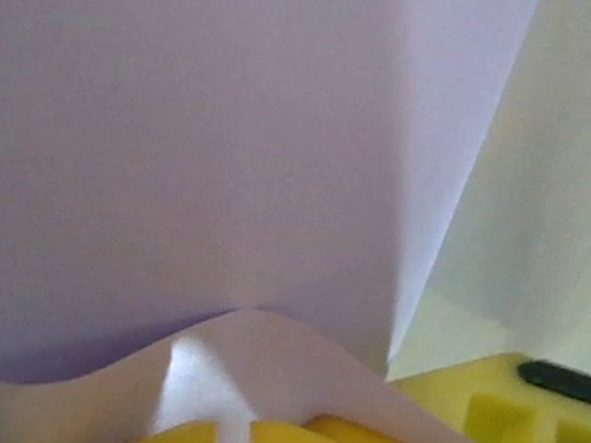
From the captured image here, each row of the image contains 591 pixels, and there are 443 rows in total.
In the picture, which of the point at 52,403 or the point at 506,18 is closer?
the point at 52,403

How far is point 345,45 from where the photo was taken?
9.3cm

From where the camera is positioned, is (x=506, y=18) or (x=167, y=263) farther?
(x=506, y=18)

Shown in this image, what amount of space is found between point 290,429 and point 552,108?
0.106 meters

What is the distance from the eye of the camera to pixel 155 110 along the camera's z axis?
72 mm

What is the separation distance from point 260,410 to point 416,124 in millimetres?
52

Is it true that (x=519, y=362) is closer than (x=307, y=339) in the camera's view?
No

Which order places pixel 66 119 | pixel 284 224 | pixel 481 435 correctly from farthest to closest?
pixel 481 435 → pixel 284 224 → pixel 66 119

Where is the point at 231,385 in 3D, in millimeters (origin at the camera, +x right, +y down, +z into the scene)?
(-9, 21, 92)

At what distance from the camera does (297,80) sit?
0.088m

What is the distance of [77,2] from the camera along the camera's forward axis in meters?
0.060

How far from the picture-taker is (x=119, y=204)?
0.072m

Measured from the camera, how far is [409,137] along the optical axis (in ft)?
0.378

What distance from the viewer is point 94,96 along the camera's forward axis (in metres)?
0.065

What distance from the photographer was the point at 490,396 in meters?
0.117

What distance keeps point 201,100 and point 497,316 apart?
12.9 centimetres

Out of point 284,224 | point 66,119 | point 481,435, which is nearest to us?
point 66,119

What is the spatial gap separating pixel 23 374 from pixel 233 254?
31 millimetres

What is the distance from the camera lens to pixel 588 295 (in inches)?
9.82

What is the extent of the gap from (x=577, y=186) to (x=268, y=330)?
0.129 metres

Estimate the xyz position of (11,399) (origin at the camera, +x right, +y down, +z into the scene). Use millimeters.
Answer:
(-29, 18, 68)

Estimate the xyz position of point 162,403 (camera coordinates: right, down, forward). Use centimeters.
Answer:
(-1.6, 2.2, 8.5)

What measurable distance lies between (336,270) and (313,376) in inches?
0.81
